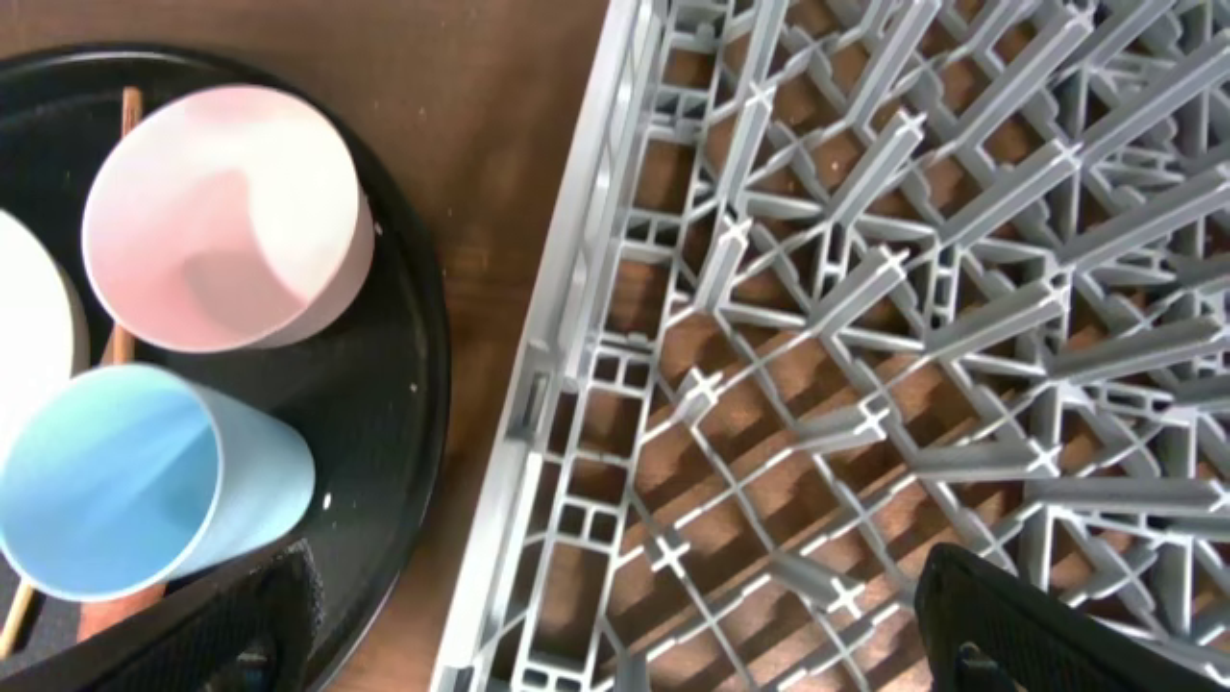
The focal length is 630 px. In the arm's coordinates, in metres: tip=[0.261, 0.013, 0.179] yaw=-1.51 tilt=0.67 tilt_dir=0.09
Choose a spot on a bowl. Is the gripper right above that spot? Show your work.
Bowl: at (227, 218)
Spot straight below the gripper: (621, 524)
Gap right in the picture ≈ -0.197 m
Gap up in the picture ≈ 0.144 m
Picture right, in the arm's axes = (cos(yaw), sin(yaw)) = (cos(-1.51), sin(-1.51)) = (0.061, -0.998)
Picture up, in the arm's axes = (-sin(yaw), cos(yaw)) = (0.998, 0.061)
Move = gap right × picture right + gap up × picture up = -0.197 × (0.061, -0.998) + 0.144 × (0.998, 0.061) = (0.132, 0.205) m
New position = tip + move = (0.261, 0.013) + (0.132, 0.205) = (0.393, 0.218) m
Distance to move = √(0.132² + 0.205²) = 0.244 m
Lined up (within 0.02 m)? 0.244 ≥ 0.02, so no
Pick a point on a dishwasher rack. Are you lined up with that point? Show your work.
Dishwasher rack: at (867, 289)
Spot straight below the gripper: (621, 524)
Gap right in the picture ≈ 0.089 m
Gap up in the picture ≈ 0.085 m
Picture right, in the arm's axes = (cos(yaw), sin(yaw)) = (cos(-1.51), sin(-1.51)) = (0.061, -0.998)
Picture up, in the arm's axes = (-sin(yaw), cos(yaw)) = (0.998, 0.061)
Move = gap right × picture right + gap up × picture up = 0.089 × (0.061, -0.998) + 0.085 × (0.998, 0.061) = (0.090, -0.084) m
New position = tip + move = (0.261, 0.013) + (0.090, -0.084) = (0.351, -0.071) m
Distance to move = √(0.090² + (-0.084)²) = 0.123 m
Lined up (within 0.02 m)? 0.123 ≥ 0.02, so no
